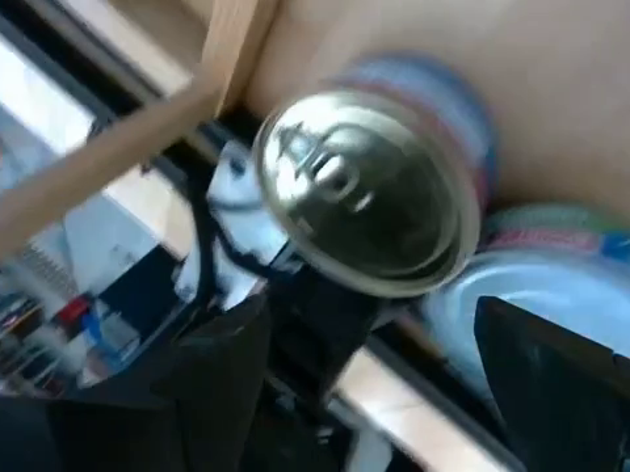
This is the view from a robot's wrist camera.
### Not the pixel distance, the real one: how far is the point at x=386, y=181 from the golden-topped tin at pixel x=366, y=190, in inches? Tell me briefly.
Best guess: 0.3 in.

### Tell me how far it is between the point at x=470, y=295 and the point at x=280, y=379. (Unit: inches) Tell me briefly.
~3.2 in

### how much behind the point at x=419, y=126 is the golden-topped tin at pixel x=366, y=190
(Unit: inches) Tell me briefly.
About 0.8 in.

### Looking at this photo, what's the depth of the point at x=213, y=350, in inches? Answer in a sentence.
I'd say 2.9 in.

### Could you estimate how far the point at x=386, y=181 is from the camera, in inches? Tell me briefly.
5.2 in or so.

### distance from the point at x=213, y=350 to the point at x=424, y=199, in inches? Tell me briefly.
Roughly 3.2 in.

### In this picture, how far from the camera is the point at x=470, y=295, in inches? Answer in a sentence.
I'd estimate 6.4 in.

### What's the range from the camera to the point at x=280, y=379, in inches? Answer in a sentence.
It's 6.7 in away.

